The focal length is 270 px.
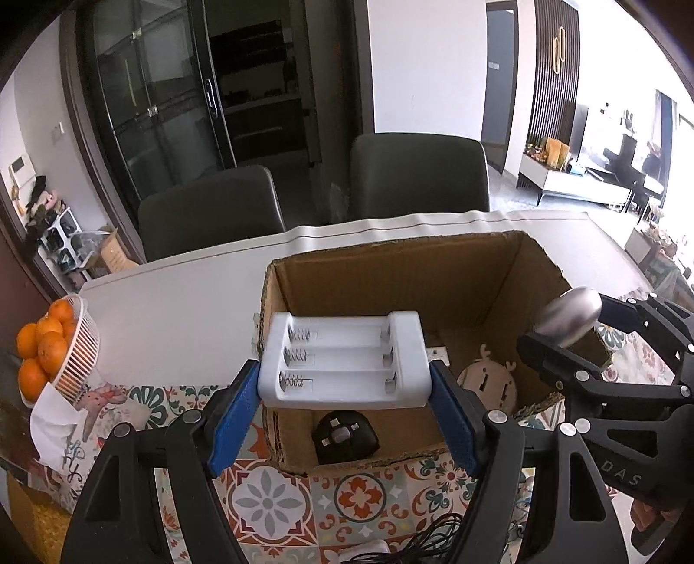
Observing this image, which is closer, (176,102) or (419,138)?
(419,138)

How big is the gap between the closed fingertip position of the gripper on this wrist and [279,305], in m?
0.098

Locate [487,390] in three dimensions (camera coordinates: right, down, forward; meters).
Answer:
(0.137, 0.091, 0.218)

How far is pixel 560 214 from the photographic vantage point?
51.2 centimetres

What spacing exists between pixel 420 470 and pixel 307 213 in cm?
186.8

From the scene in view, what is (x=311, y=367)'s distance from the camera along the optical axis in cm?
11.9

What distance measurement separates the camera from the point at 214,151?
114.1cm

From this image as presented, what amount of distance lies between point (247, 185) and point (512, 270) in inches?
19.40

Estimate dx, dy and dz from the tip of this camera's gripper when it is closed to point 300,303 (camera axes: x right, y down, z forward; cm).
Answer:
(-3.9, -2.7, 10.6)

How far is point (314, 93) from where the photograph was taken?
109.8 centimetres

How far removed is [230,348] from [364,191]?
0.493 m

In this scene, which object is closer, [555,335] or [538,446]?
[538,446]

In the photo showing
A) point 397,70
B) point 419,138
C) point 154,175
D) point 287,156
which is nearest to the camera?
point 419,138

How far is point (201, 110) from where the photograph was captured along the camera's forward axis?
0.951 metres

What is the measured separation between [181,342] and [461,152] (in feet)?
2.493

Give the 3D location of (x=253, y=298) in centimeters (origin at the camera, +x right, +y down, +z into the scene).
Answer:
(-13.7, 0.5, 39.1)

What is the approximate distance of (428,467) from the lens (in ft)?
0.718

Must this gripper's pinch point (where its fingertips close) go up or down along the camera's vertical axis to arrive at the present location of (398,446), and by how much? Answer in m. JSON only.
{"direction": "down", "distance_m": 0.119}

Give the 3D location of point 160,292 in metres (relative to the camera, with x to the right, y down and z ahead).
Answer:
(-0.348, -0.005, 0.420)

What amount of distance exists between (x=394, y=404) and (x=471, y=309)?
22.0 cm

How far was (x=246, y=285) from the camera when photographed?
1.357 ft

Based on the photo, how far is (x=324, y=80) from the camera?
3.408 feet

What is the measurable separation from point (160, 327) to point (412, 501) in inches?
17.05

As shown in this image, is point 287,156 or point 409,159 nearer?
point 409,159

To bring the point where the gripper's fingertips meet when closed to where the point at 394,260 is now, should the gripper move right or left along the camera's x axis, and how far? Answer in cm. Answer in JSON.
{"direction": "right", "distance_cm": 4.1}

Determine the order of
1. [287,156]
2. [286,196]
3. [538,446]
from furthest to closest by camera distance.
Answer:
[287,156] > [286,196] > [538,446]

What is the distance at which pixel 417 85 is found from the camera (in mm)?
926
